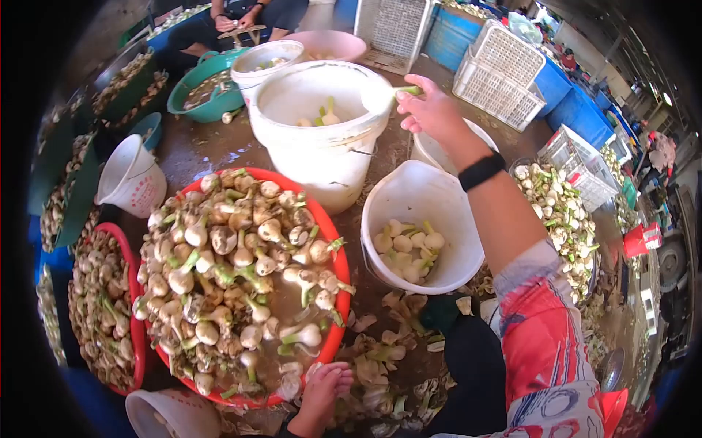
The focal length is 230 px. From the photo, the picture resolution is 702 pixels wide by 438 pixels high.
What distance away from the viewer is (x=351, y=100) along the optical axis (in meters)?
0.623

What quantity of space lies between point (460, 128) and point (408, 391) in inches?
26.72

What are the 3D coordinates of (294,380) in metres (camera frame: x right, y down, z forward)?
(-0.147, 0.311, 0.342)

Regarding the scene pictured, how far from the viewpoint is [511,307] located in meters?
0.201

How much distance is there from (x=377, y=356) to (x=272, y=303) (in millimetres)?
319

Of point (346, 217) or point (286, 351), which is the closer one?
point (286, 351)

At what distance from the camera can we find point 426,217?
2.147 ft

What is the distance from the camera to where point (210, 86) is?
816mm

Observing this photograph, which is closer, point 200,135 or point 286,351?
point 286,351

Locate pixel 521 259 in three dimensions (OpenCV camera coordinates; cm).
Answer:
(16.4, 4.1, 20.2)

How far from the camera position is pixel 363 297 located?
63.8 cm

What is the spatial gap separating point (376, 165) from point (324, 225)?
417 millimetres

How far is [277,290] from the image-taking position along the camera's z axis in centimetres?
43.3

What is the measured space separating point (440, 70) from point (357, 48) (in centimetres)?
68.5

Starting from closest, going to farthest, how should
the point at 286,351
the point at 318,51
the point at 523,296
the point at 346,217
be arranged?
the point at 523,296 → the point at 286,351 → the point at 346,217 → the point at 318,51

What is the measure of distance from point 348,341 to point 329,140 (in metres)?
0.507

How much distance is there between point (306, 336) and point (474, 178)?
1.302 ft

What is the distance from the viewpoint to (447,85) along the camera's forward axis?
118.5 centimetres

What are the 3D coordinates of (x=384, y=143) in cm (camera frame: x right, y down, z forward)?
(5.6, -31.2, 85.7)

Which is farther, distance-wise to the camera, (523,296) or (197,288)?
(197,288)

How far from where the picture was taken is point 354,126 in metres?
0.379

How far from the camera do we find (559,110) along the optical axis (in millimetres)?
1179

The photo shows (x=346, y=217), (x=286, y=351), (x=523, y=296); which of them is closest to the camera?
(x=523, y=296)
